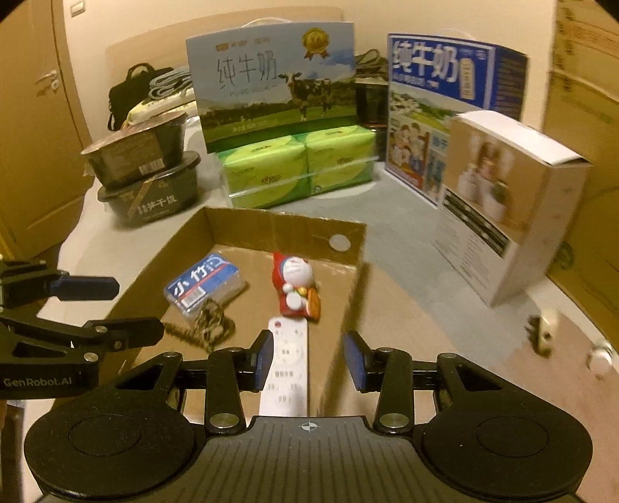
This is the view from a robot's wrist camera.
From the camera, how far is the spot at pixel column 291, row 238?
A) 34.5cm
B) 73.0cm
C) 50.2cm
A)
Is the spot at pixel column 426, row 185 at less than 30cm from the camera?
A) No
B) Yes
A)
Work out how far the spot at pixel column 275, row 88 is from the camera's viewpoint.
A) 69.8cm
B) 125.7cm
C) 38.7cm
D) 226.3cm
C)
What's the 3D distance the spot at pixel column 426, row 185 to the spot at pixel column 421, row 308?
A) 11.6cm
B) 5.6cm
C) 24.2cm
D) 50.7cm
C)
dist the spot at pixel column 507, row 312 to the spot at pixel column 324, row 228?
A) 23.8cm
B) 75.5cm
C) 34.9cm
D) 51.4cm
A)
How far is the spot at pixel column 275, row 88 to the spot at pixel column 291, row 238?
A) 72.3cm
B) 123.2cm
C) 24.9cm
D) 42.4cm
C)
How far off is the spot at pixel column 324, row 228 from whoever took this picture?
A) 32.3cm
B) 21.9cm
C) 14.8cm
A)
